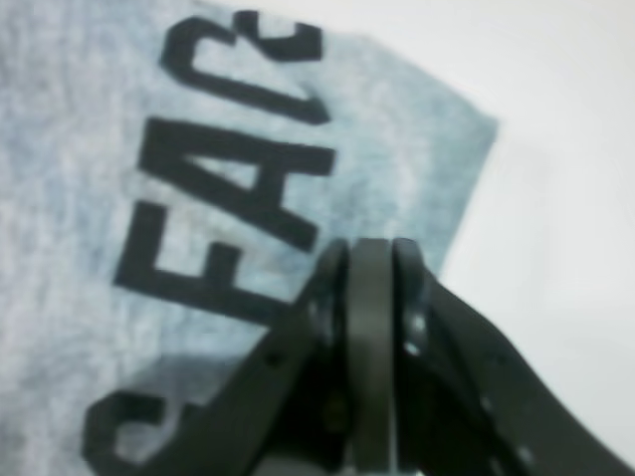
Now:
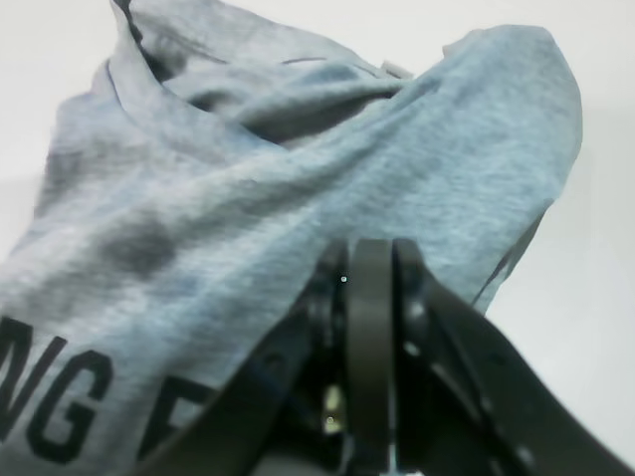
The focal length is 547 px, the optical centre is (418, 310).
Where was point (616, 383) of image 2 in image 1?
hidden
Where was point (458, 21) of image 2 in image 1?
out of view
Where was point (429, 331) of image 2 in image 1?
on the gripper
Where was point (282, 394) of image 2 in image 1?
on the gripper
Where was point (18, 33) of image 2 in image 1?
out of view
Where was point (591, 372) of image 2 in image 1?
hidden
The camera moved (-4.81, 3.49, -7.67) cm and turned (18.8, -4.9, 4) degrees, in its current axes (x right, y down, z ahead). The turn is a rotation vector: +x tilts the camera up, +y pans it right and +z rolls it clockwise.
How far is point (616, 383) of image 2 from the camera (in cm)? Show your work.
In image 1: hidden, so can't triangulate
Estimated depth ≈ 21.6 cm
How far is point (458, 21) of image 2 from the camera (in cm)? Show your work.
In image 1: out of view, so can't triangulate
Estimated depth ≈ 26.3 cm
